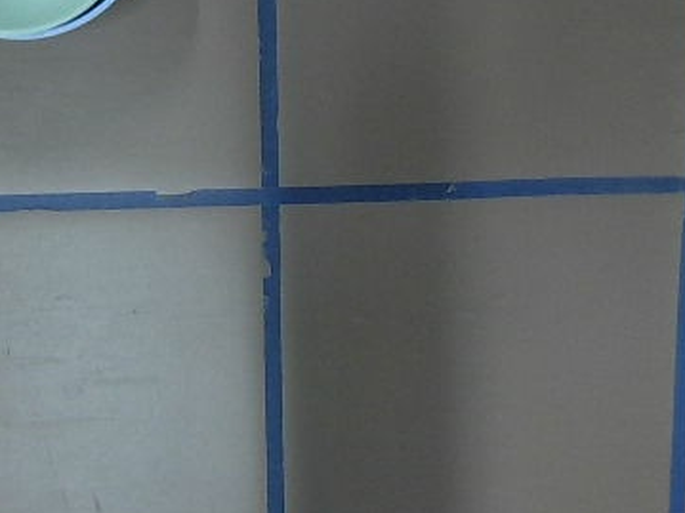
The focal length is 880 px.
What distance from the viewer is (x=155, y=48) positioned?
1.560ft

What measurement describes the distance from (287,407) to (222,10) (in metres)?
0.228

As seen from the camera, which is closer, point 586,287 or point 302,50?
point 302,50

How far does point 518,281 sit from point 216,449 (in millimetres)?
200

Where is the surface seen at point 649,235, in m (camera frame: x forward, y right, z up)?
(0.526, 0.174, 0.012)

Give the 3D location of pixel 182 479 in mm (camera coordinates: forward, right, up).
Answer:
(517, -94, -131)

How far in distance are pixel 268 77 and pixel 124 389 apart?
0.646 feet

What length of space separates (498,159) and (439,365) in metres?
0.123

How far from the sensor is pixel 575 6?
0.499 m

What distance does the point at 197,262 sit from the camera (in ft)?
1.631

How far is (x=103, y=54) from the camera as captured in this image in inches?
18.61

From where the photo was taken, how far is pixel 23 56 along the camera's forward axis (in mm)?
468

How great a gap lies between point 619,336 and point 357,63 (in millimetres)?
219

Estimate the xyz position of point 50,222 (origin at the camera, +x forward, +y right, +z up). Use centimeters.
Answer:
(48.3, -16.4, 1.9)

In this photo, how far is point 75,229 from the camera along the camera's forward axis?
48.6 cm

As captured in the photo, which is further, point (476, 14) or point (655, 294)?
point (655, 294)

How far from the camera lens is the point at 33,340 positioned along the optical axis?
0.493 metres

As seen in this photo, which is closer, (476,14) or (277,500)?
(476,14)

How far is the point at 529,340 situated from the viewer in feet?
1.732

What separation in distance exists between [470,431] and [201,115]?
0.793 feet

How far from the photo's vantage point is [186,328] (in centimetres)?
50.3
